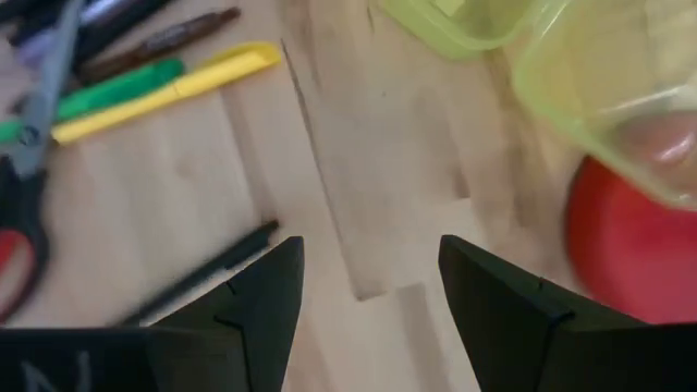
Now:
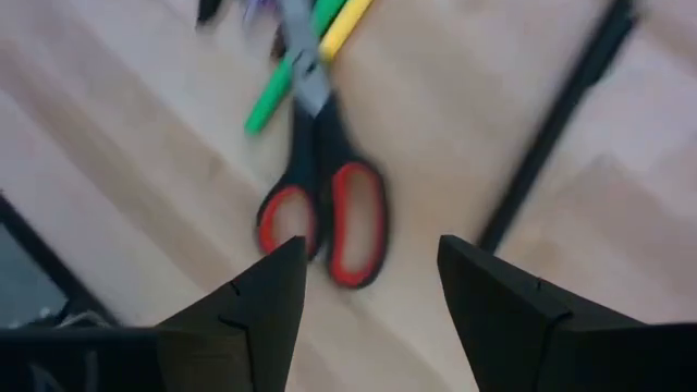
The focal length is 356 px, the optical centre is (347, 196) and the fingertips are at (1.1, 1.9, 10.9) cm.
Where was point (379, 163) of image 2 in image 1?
[53, 245]
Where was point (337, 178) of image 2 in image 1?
[4, 235]
